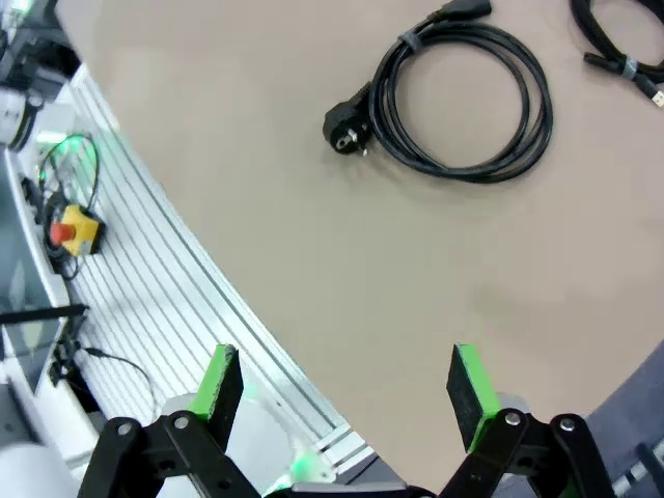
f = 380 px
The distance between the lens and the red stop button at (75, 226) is 60cm.
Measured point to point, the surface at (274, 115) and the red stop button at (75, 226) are 51cm apart.
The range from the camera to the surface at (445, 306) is 30cm.
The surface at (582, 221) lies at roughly 26cm from the camera.
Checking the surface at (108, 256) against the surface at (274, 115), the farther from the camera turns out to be the surface at (108, 256).
